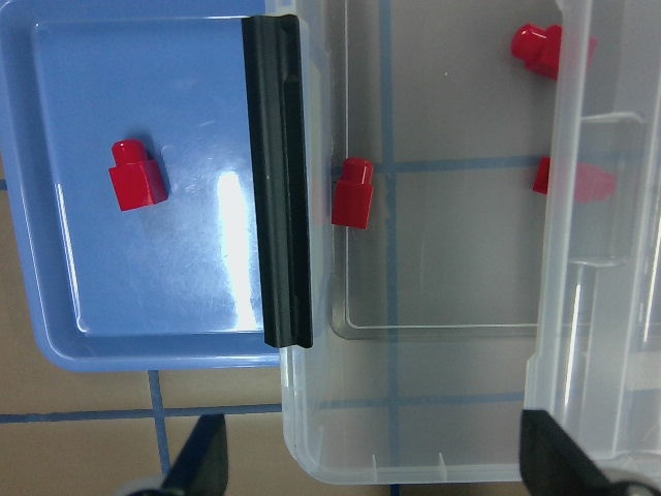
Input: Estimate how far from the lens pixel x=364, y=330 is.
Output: Roughly 468 mm.
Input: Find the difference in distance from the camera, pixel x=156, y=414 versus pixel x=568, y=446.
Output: Roughly 367 mm.
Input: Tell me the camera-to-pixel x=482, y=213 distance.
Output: Roughly 442 mm.
